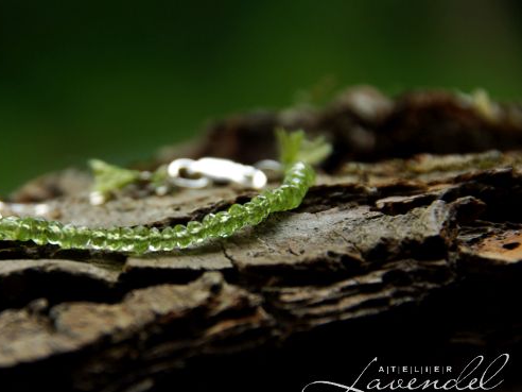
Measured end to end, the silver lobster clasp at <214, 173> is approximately 17 mm.
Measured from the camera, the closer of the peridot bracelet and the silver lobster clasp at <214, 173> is the peridot bracelet.
